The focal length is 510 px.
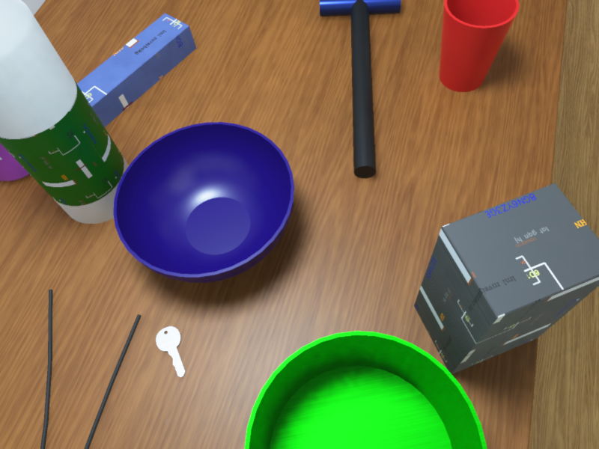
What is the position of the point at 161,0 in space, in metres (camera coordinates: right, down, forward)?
(-0.208, -0.337, 0.761)

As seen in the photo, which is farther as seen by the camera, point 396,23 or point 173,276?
point 396,23

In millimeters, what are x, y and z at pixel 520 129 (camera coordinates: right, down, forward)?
(260, -111, 596)

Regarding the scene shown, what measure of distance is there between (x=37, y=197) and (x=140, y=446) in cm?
32.0

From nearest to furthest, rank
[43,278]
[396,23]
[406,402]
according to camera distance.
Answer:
[406,402], [43,278], [396,23]

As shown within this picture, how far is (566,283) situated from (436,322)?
14.1cm

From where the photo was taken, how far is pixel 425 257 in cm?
52.7

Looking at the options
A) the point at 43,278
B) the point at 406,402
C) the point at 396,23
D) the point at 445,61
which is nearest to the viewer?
the point at 406,402

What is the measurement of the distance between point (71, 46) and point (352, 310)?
1.823 feet

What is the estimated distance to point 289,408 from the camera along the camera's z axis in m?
0.461

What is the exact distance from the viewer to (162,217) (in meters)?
0.558

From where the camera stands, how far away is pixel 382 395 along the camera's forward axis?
460 mm

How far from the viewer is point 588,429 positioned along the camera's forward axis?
4.076ft

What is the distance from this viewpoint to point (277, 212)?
54.0 cm

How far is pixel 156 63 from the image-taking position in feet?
2.165

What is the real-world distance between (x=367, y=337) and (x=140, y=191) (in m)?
0.294

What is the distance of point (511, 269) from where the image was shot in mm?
339

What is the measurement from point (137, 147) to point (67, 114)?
17.5 cm

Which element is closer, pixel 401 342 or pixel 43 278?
pixel 401 342

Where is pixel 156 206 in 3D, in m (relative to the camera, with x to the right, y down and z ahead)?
(-0.157, -0.020, 0.557)

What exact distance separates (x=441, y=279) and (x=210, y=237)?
26.2 cm

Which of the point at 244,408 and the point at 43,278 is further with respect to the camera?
the point at 43,278

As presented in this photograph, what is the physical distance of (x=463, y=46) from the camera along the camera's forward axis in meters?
0.562
